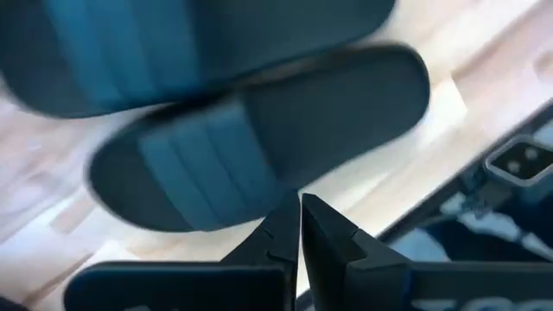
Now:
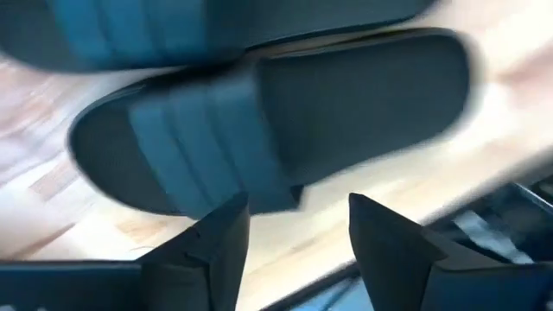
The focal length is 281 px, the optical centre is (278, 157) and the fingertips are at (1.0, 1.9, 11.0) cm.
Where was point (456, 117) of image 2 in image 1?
[422, 116]
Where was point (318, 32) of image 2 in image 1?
[291, 56]
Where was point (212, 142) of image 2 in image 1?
[213, 158]
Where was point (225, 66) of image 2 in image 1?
[215, 97]
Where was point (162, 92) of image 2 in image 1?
[165, 123]
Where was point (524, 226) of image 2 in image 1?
[498, 200]
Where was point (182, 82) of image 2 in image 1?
[181, 113]
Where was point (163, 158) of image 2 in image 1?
[173, 179]
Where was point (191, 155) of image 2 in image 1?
[197, 171]
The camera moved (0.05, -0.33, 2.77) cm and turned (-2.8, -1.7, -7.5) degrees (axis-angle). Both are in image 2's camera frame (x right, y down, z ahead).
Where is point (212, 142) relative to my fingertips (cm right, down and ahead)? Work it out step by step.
Match in image 1: (213, 158)
Lens distortion: small
With the camera's turn undone = (213, 158) rotated by (2.8, 1.7, 7.5) degrees = (223, 136)
Disparity in x = 223 − 212 = 11 px
Pixels from centre = 223 − 278 = -55 px
Depth = (focal length × move right − pixels from centre × move ahead) / disparity = (281 × 0.05 − (-55) × 2.77) / 11 = (14.05 − (-152.35)) / 11 = 166.4 / 11 = 15.1 cm
Right of the camera = (x − centre x) × depth / focal length = (212 − 278) × 15.1 / 281 = -3.5 cm
Down from the camera = (y − centre y) × depth / focal length = (142 − 157) × 15.1 / 281 = -0.8 cm
Offset = (right, down, depth) − fingertips = (-3.5, -0.8, 15.1) − (1.0, 1.9, 11.0) = (-4.5, -2.7, 4.1) cm
Would closing now pinch that exact spot? no
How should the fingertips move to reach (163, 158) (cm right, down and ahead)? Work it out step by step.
Match in image 1: (173, 179)
Lens distortion: small
With the camera's turn undone = (173, 179) rotated by (2.8, 1.7, 7.5) degrees = (181, 152)
Disparity in x = 181 − 163 = 18 px
Pixels from centre = 181 − 278 = -97 px
Depth = (focal length × move right − pixels from centre × move ahead) / disparity = (281 × 0.05 − (-97) × 2.77) / 18 = (14.05 − (-268.69)) / 18 = 282.74 / 18 = 15.7 cm
Right of the camera = (x − centre x) × depth / focal length = (163 − 278) × 15.7 / 281 = -6.4 cm
Down from the camera = (y − centre y) × depth / focal length = (158 − 157) × 15.7 / 281 = 0.1 cm
Offset = (right, down, depth) − fingertips = (-6.4, 0.1, 15.7) − (1.0, 1.9, 11.0) = (-7.4, -1.8, 4.7) cm
Would closing now pinch that exact spot? no
